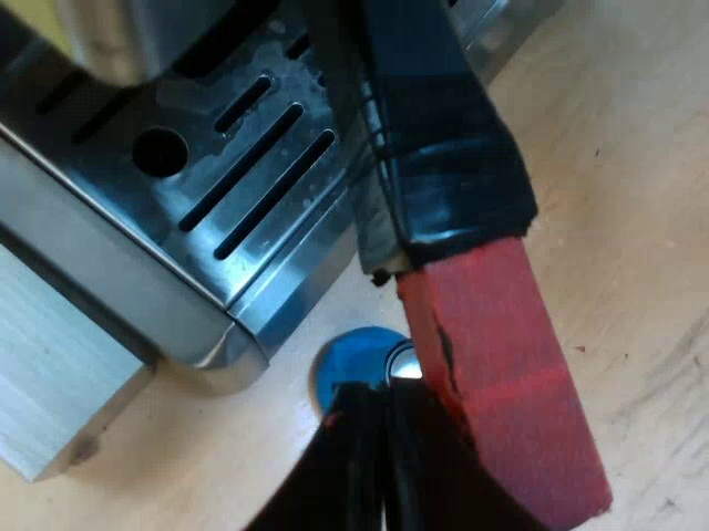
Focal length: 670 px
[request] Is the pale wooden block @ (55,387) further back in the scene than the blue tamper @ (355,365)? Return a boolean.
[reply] False
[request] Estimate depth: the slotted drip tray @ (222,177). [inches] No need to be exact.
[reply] Approx. 10 in
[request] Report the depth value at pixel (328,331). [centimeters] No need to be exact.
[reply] Approx. 30 cm
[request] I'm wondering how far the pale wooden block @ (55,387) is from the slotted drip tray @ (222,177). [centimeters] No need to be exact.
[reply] Approx. 9 cm
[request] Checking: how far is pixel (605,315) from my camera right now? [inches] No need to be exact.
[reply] Approx. 13 in
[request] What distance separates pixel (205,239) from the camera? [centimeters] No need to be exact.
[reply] Approx. 24 cm
